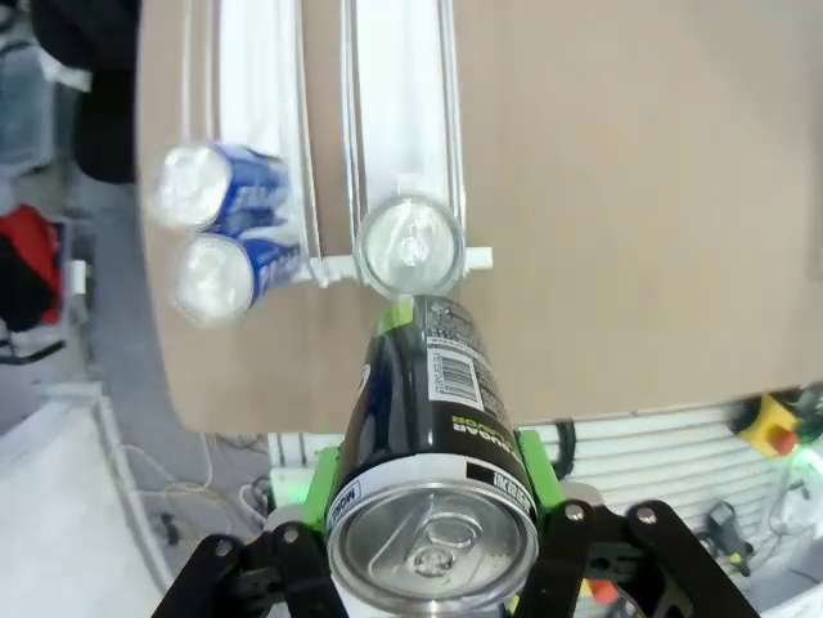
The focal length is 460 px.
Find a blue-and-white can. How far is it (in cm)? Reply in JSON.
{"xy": [224, 273], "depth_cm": 23.7}
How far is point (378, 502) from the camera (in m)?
0.11
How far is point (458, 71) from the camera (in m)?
0.33
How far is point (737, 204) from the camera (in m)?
0.37
